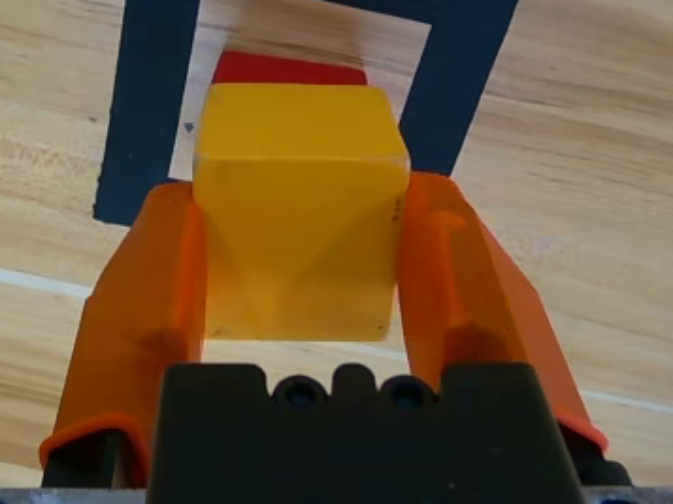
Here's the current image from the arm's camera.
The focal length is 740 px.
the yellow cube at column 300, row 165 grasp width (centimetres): 3.6
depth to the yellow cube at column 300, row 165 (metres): 0.131
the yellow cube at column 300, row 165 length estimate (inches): 2.0
